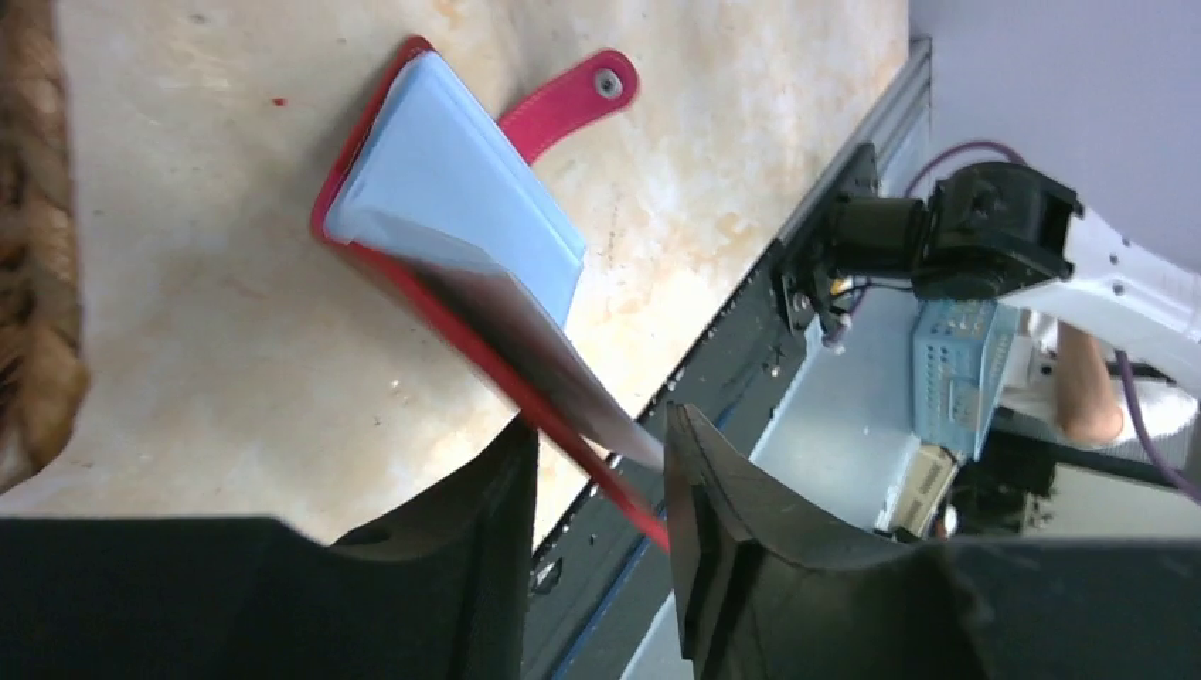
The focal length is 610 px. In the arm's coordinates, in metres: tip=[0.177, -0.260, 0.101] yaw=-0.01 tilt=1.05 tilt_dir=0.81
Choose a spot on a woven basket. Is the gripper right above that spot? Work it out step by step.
Woven basket: at (43, 371)
Going straight down, the gripper lands at: (405, 365)
Error right in the image: about -0.099 m
Error up in the image: about 0.028 m
Image right, in the arm's axes = (cos(yaw), sin(yaw)) = (cos(-0.01), sin(-0.01)) = (1.000, -0.010)
Image up, in the arm's axes = (-sin(yaw), cos(yaw)) = (0.010, 1.000)
Move = error right * image right + error up * image up = -0.099 * (1.000, -0.010) + 0.028 * (0.010, 1.000) = (-0.099, 0.029) m
New position = tip + move = (0.177, -0.260) + (-0.099, 0.029) = (0.078, -0.231) m
Length of the move = sqrt((-0.099)^2 + 0.029^2) = 0.103 m
Lined up (within 0.02 m)? 0.103 >= 0.02, so no
